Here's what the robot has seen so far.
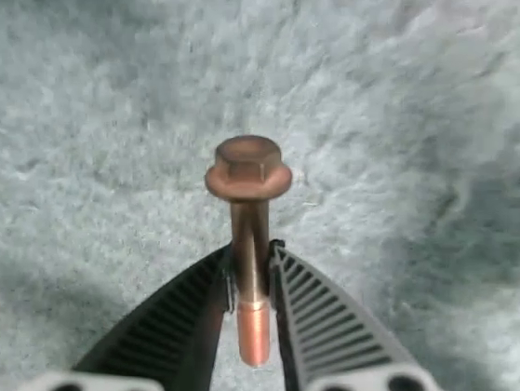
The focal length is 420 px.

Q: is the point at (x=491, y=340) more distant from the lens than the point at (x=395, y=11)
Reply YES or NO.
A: YES
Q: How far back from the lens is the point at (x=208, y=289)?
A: Roughly 0.111 metres
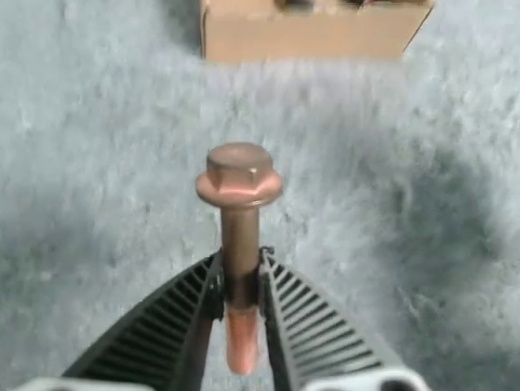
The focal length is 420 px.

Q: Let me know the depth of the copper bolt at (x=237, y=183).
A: Roughly 0.100 metres
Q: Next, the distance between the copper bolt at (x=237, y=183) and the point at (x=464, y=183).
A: Roughly 0.238 metres
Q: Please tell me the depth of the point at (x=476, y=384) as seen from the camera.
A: Roughly 0.243 metres
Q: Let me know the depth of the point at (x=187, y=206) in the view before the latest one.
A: Roughly 0.224 metres
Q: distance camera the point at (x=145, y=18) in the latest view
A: Roughly 0.313 metres
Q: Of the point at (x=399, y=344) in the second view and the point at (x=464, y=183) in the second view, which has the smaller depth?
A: The point at (x=399, y=344) in the second view
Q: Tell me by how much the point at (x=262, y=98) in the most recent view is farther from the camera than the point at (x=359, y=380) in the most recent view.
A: Roughly 0.225 metres
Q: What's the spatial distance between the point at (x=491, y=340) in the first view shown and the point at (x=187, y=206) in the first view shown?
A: Roughly 0.200 metres
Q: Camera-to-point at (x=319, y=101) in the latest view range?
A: Roughly 0.302 metres
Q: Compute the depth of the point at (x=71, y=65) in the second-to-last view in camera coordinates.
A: Roughly 0.199 metres
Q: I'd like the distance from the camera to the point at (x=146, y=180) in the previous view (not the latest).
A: Roughly 0.219 metres
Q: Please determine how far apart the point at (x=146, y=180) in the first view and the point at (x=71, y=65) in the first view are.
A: Roughly 0.065 metres
